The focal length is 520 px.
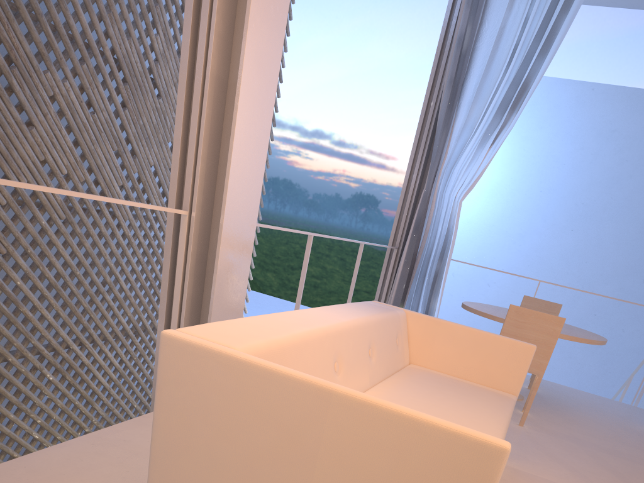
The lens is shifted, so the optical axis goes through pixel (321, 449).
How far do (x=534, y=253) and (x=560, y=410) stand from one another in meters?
6.80

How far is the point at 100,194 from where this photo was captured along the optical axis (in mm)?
3017

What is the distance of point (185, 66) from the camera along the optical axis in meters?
1.11

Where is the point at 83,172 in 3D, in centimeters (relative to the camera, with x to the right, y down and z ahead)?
(-128, -148, 276)

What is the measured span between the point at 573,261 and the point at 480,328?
165 centimetres

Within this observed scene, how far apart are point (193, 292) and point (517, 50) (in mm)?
2222

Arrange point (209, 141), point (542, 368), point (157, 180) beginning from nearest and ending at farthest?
point (209, 141), point (542, 368), point (157, 180)

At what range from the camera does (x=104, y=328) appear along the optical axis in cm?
331

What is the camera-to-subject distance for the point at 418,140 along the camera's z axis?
2.65 m

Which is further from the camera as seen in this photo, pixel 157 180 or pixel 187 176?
pixel 157 180

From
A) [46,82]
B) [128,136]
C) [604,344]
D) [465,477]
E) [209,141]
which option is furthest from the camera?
[128,136]

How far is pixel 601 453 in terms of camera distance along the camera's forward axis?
1.84 meters

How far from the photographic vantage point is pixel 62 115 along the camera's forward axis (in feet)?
8.52

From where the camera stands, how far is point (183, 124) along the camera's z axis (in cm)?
116

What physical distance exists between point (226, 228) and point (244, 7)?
441 mm

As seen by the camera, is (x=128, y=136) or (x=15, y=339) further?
(x=128, y=136)

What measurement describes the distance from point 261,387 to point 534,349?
101 cm

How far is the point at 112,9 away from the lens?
2619mm

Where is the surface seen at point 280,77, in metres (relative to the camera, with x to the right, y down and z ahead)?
(-0.36, -3.22, 4.48)

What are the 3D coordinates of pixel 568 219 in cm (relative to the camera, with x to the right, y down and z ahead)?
(369, -343, 773)

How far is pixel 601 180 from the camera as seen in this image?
7440mm

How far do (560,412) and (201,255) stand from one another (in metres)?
1.69
